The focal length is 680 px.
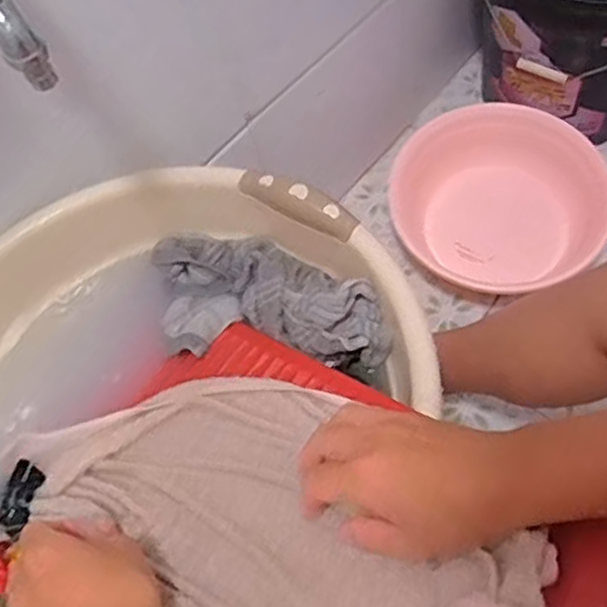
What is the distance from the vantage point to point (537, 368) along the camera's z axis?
671mm

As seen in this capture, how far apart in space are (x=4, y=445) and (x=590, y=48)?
814mm

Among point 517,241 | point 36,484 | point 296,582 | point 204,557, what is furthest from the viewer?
point 517,241

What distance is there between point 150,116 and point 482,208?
0.53m

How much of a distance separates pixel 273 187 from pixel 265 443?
0.22 m

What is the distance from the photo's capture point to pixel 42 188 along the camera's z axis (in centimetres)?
66.2

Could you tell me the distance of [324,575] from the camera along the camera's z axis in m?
0.42

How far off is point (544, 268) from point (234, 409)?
0.62 metres

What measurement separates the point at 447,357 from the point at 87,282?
1.352 ft

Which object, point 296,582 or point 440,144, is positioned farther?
point 440,144

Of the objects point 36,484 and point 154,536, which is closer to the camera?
point 154,536

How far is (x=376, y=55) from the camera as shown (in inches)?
42.47

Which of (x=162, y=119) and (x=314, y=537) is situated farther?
(x=162, y=119)

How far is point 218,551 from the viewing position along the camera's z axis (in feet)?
1.55

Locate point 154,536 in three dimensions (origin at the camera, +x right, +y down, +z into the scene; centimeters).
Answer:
(-9.5, 15.2, 51.0)

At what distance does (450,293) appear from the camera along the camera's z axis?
3.262 feet

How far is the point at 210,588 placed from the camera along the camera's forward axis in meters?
0.46

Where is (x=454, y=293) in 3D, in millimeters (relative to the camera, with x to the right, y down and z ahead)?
(224, -15, 992)

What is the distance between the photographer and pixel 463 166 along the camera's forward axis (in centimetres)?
103.5

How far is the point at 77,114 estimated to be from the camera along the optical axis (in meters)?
0.62

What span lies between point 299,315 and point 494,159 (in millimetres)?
575

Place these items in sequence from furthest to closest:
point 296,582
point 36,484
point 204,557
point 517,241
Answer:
1. point 517,241
2. point 36,484
3. point 204,557
4. point 296,582

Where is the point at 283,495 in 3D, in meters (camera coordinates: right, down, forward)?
(-0.009, 0.120, 0.468)
